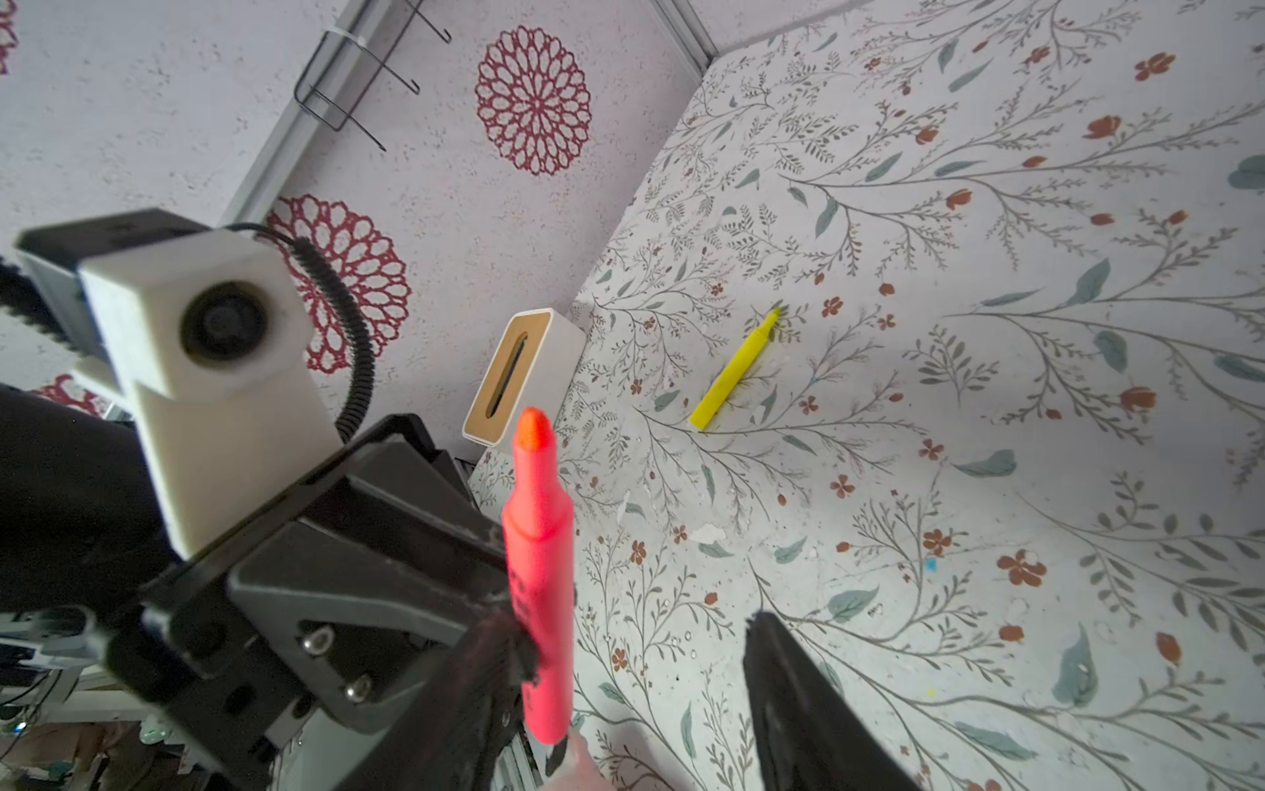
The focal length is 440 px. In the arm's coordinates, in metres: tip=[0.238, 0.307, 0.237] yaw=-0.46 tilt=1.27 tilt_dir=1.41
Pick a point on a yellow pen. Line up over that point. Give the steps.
Yellow pen: at (758, 339)
Going straight down, the gripper lands at: (927, 706)
Error right in the picture ≈ -0.029 m
Error up in the picture ≈ 0.245 m
Picture right, in the arm's axes = (cos(yaw), sin(yaw)) = (cos(-0.46), sin(-0.46)) = (0.896, -0.444)
Picture up, in the arm's axes = (-sin(yaw), cos(yaw)) = (0.444, 0.896)
Move = error right * picture right + error up * picture up = -0.029 * (0.896, -0.444) + 0.245 * (0.444, 0.896) = (0.083, 0.232) m
Target = tip + move = (0.238, 0.307) + (0.083, 0.232) = (0.321, 0.539) m
Length of the move = sqrt(0.083^2 + 0.232^2) = 0.246 m
Already lined up (within 0.02 m)? 0.246 >= 0.02, so no
